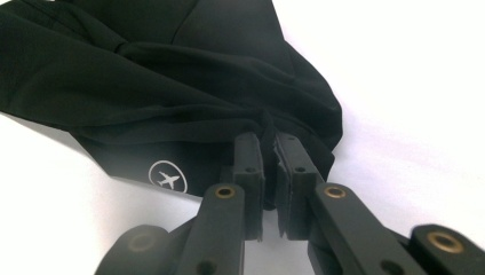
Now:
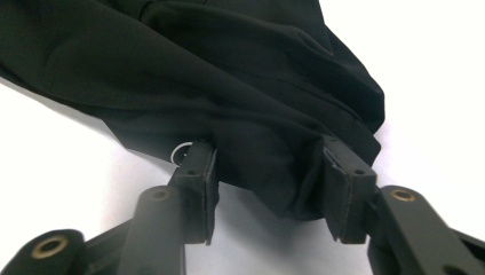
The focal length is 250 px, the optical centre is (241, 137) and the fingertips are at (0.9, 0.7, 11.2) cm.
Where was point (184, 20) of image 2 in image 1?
[154, 57]
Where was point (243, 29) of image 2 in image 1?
[206, 60]
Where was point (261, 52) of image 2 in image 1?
[225, 79]
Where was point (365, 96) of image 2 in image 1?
[321, 114]
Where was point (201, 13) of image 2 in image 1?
[168, 51]
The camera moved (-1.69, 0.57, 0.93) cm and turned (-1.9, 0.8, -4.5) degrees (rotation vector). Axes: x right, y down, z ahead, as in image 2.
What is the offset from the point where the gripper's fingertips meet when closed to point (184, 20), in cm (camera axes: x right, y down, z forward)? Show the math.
Match in image 1: (154, 57)
Lens distortion: small
With the camera's turn undone = (154, 57) rotated by (1.9, -0.8, 4.5) degrees = (156, 40)
Disparity in x = 156 - 184 = -28 px
Pixels from centre = 156 - 241 = -85 px
Depth = (focal length * move right - pixels from centre * move ahead) / disparity = (250 * (-1.69) - (-85) * 0.93) / (-28) = (-422.5 - (-79.05)) / (-28) = -343.45 / (-28) = 12.3 cm
Right of the camera = (x - centre x) * depth / focal length = (184 - 241) * 12.3 / 250 = -2.8 cm
Down from the camera = (y - centre y) * depth / focal length = (20 - 137) * 12.3 / 250 = -5.8 cm
Offset = (right, down, depth) - fingertips = (-2.8, -5.8, 12.3) - (0.9, 0.7, 11.2) = (-3.7, -6.5, 1.1) cm
Between the fingers? no
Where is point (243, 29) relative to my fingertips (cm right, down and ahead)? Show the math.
Match in image 1: (206, 60)
Lens distortion: small
With the camera's turn undone = (206, 60) rotated by (1.9, -0.8, 4.5) degrees = (209, 48)
Disparity in x = 209 - 243 = -34 px
Pixels from centre = 209 - 241 = -32 px
Depth = (focal length * move right - pixels from centre * move ahead) / disparity = (250 * (-1.69) - (-32) * 0.93) / (-34) = (-422.5 - (-29.76)) / (-34) = -392.74 / (-34) = 11.6 cm
Right of the camera = (x - centre x) * depth / focal length = (243 - 241) * 11.6 / 250 = 0.1 cm
Down from the camera = (y - centre y) * depth / focal length = (29 - 137) * 11.6 / 250 = -5.0 cm
Offset = (right, down, depth) - fingertips = (0.1, -5.0, 11.6) - (0.9, 0.7, 11.2) = (-0.8, -5.7, 0.4) cm
Between the fingers? no
